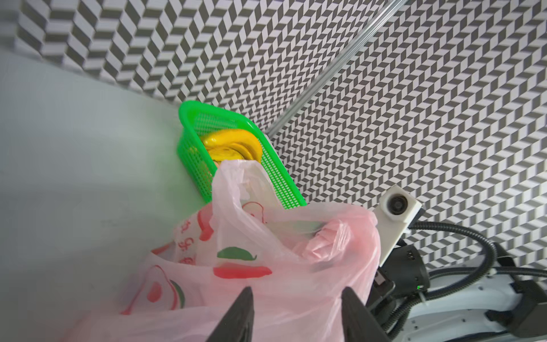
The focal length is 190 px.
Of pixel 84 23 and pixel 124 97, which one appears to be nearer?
pixel 84 23

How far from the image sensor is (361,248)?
0.146 m

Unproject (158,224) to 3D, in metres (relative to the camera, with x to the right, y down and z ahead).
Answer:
(-0.226, 0.062, 0.322)

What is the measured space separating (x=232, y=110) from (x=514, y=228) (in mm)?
925

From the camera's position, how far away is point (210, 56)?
1.576 ft

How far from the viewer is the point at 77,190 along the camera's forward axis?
268mm

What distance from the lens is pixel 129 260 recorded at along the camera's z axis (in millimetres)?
268

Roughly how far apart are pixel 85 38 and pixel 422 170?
34.32 inches

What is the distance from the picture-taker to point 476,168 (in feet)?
1.898

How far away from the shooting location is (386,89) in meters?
0.673

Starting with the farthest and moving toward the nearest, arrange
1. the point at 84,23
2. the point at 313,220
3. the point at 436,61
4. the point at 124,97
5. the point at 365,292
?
the point at 436,61, the point at 124,97, the point at 84,23, the point at 313,220, the point at 365,292

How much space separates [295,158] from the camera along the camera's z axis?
84.0 cm

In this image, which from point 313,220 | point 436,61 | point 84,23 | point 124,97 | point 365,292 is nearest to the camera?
point 365,292

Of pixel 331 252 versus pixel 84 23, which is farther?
pixel 84 23

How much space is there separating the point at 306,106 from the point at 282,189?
418mm

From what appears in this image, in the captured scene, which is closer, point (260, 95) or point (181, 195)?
point (181, 195)

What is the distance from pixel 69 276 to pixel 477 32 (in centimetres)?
101.4

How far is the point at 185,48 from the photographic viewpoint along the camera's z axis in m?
0.438

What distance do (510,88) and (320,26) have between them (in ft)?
1.842

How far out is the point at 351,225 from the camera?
15.3 cm

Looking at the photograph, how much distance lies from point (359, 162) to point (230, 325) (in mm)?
724

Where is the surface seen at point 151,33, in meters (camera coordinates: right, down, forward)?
(-0.284, -0.286, 0.384)

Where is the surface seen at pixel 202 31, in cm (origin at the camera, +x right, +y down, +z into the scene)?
(-20.2, -32.4, 43.0)
